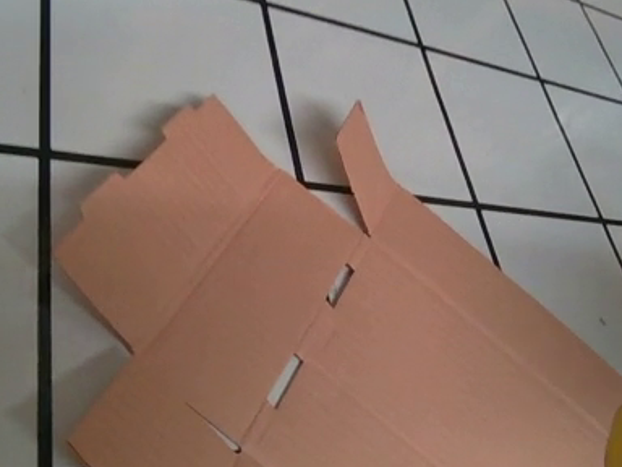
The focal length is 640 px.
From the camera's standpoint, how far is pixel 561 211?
350 mm

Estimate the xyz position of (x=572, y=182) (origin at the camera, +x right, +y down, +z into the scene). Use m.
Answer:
(0.149, -0.029, 0.370)

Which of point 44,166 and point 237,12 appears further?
point 237,12

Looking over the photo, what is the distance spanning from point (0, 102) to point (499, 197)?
23.3 centimetres

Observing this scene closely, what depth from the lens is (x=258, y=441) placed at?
201 millimetres

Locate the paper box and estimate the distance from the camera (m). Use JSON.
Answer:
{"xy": [415, 407], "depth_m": 0.237}

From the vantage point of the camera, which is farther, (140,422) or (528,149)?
(528,149)

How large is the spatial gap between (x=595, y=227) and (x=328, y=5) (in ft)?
0.623

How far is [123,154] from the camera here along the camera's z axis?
0.222m

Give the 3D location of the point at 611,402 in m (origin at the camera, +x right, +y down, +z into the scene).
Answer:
(0.133, 0.075, 0.294)

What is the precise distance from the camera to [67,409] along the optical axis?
0.176 metres

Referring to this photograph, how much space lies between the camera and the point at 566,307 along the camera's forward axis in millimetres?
313

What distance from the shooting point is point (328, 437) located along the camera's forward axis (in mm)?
213

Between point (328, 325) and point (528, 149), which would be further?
point (528, 149)

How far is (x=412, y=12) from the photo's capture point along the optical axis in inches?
14.38

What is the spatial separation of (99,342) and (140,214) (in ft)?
0.142

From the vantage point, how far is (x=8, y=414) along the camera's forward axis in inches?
6.61

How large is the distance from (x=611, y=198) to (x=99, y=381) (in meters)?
0.317
